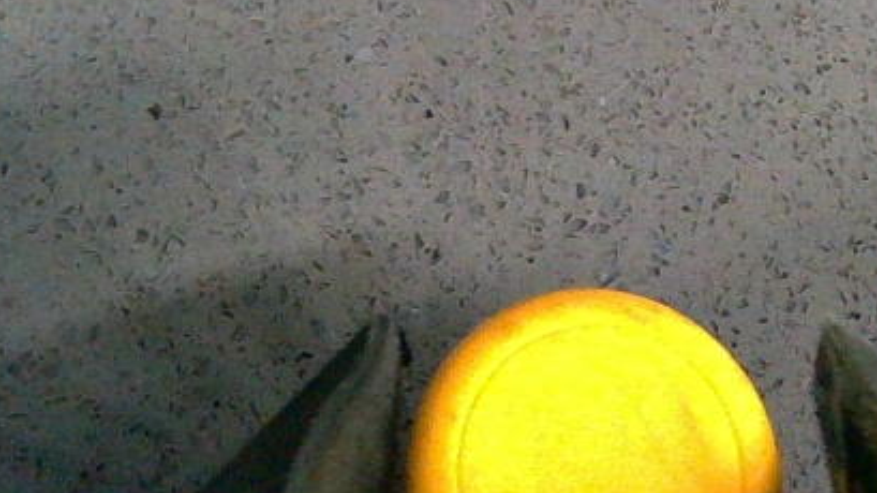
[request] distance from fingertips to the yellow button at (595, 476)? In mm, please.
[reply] 23mm from the fingertips.
